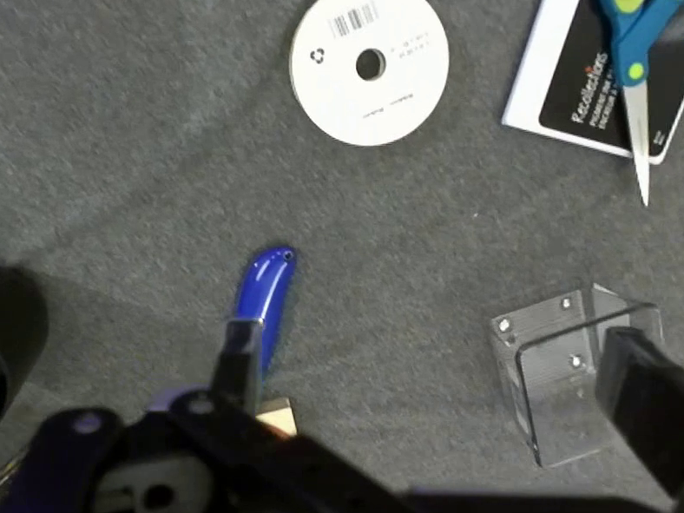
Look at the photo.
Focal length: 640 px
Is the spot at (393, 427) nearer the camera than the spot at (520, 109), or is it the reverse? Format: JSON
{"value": "spot at (520, 109)"}
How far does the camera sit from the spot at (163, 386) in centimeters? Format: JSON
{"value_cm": 46.5}
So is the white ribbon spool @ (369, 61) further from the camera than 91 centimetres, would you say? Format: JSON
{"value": false}
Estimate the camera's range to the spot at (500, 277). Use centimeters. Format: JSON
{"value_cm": 48.9}
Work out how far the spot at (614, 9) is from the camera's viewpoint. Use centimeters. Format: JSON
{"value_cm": 41.5}
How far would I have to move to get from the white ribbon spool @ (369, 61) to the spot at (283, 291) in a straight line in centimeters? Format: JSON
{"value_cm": 16.4}
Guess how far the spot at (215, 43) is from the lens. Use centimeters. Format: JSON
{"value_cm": 40.2}
